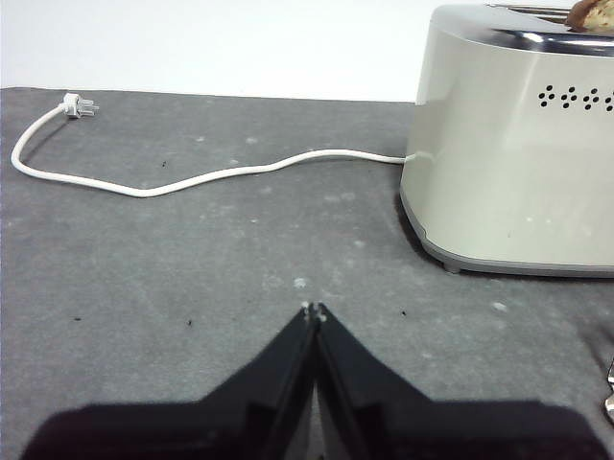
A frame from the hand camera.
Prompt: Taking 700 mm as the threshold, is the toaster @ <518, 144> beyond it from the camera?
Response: no

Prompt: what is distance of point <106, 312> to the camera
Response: roughly 294 mm

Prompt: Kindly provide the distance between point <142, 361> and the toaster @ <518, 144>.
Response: roughly 268 mm

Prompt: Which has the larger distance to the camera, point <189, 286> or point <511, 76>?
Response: point <189, 286>

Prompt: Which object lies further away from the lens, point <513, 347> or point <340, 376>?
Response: point <513, 347>

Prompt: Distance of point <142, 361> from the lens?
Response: roughly 262 mm

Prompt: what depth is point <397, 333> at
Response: roughly 292 mm

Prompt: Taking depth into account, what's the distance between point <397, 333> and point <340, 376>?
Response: roughly 214 mm

